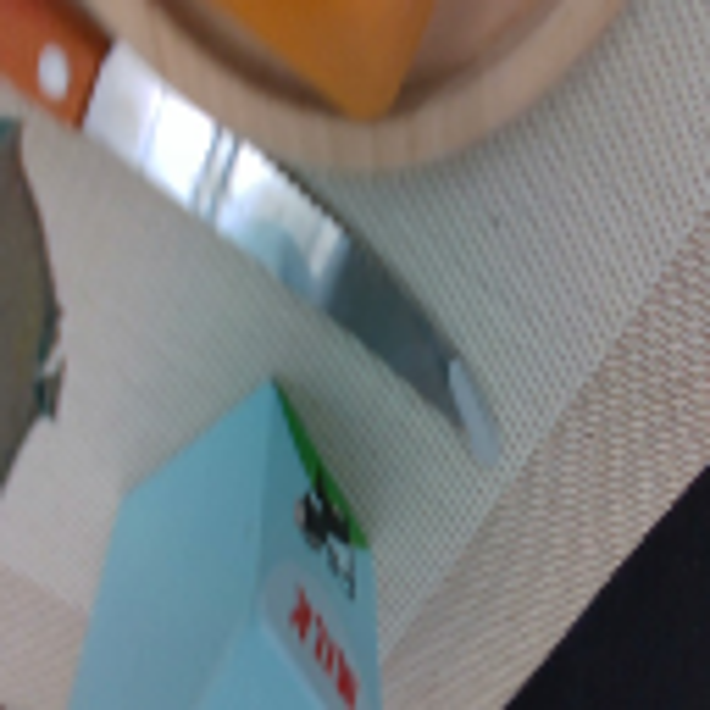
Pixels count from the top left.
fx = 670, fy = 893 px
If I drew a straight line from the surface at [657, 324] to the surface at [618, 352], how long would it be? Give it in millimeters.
10mm
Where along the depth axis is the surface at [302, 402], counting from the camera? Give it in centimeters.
17.1cm
